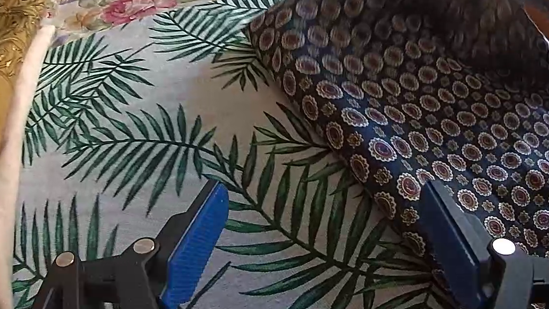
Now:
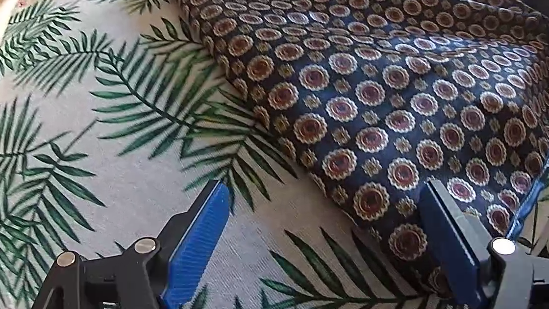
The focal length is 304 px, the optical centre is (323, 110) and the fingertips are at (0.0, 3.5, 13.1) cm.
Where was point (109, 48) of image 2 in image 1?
[212, 144]
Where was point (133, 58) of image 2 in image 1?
[255, 167]
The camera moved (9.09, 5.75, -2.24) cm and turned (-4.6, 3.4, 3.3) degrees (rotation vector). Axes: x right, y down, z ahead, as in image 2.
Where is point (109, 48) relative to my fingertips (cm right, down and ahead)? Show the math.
Same point in image 1: (212, 144)
Lens distortion: too large to triangulate
Depth ≈ 18.8 cm
Right of the camera ≈ -16.5 cm
Down from the camera ≈ -4.7 cm
From the fingertips = (right, down, depth) − fingertips = (-16.5, -4.7, 18.8) − (0.0, 3.5, 13.1) = (-16.5, -8.2, 5.7) cm
Between the fingers? no
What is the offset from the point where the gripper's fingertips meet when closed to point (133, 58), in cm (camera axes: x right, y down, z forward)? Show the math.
Same point in image 1: (255, 167)
Lens distortion: too large to triangulate
Depth ≈ 18.4 cm
Right of the camera ≈ -13.6 cm
Down from the camera ≈ -3.7 cm
From the fingertips = (right, down, depth) − fingertips = (-13.6, -3.7, 18.4) − (0.0, 3.5, 13.1) = (-13.6, -7.2, 5.3) cm
Between the fingers? no
